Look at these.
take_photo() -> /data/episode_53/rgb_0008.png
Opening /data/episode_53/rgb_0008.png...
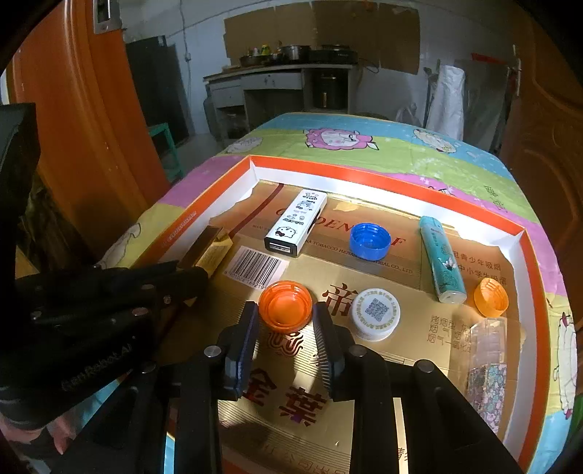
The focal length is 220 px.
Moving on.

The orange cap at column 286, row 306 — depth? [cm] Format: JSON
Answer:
{"estimate_cm": 13.0}
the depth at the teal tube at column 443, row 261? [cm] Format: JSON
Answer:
{"estimate_cm": 13.1}
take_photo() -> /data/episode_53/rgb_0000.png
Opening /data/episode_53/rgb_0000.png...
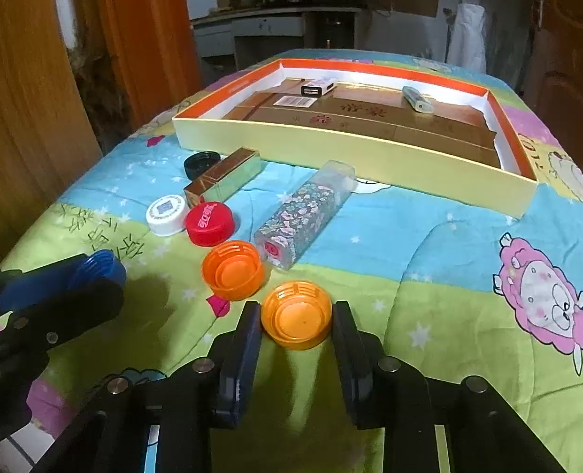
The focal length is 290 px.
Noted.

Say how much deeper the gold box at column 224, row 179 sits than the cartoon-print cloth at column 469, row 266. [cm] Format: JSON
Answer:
{"estimate_cm": 5.1}
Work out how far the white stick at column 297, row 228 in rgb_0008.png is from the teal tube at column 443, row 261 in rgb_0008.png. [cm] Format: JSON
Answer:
{"estimate_cm": 11.0}
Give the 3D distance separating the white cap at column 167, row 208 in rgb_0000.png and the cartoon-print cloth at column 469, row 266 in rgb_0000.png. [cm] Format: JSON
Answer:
{"estimate_cm": 18.7}
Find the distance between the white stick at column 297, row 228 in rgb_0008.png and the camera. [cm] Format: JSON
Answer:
{"estimate_cm": 16.4}
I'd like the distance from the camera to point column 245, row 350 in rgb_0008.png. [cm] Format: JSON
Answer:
{"estimate_cm": 8.2}
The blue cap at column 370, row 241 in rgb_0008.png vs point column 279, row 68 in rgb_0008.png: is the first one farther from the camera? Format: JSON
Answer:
{"estimate": false}
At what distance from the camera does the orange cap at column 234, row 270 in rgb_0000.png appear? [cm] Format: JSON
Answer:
{"estimate_cm": 14.4}
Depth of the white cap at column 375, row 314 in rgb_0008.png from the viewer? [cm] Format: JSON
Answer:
{"estimate_cm": 11.4}
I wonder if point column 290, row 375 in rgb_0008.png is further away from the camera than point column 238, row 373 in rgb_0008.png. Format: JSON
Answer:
{"estimate": true}
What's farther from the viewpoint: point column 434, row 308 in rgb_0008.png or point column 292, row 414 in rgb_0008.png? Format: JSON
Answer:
{"estimate": "point column 434, row 308 in rgb_0008.png"}
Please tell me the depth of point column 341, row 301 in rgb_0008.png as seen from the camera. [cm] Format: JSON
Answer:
{"estimate_cm": 13.5}
